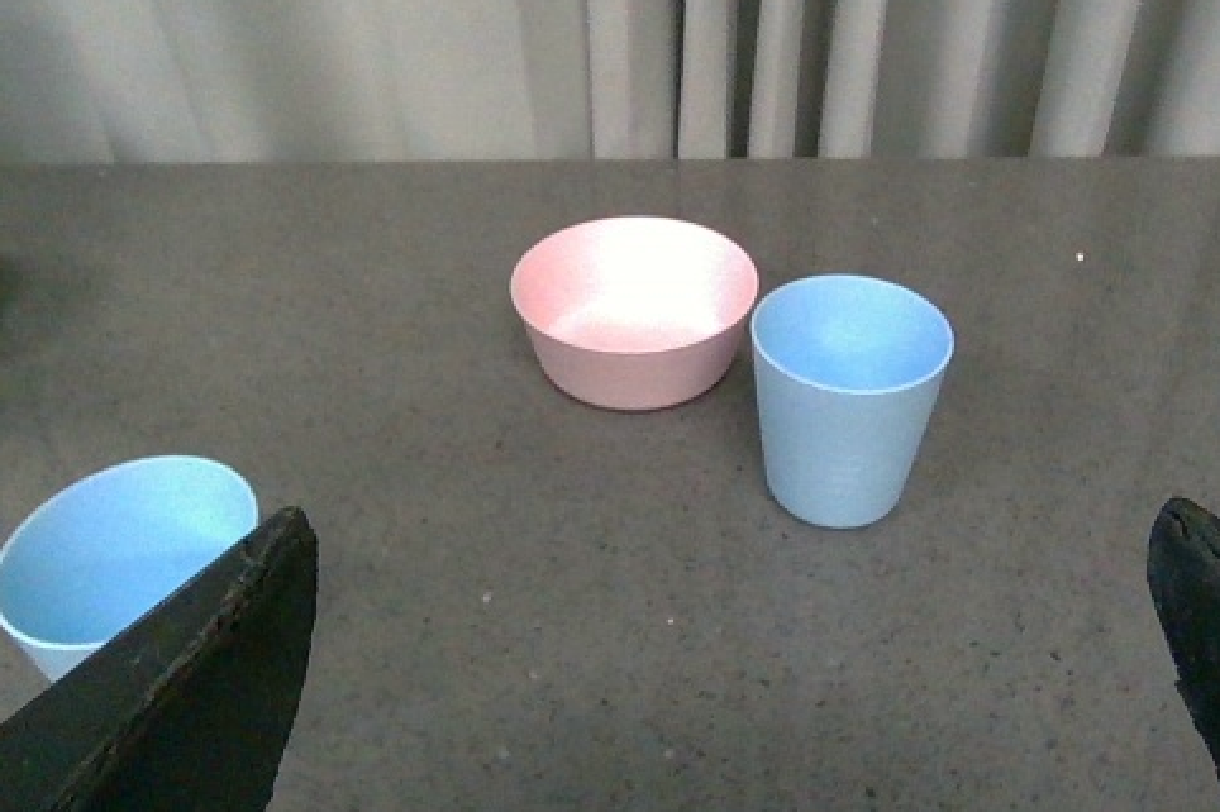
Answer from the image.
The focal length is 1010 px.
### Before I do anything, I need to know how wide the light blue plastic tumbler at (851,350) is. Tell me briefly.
My estimate is 6.6 centimeters.

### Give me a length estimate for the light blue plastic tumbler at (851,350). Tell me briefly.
Approximately 10.3 centimeters.

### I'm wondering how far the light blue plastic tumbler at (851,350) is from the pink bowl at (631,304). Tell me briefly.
Approximately 14.8 centimeters.

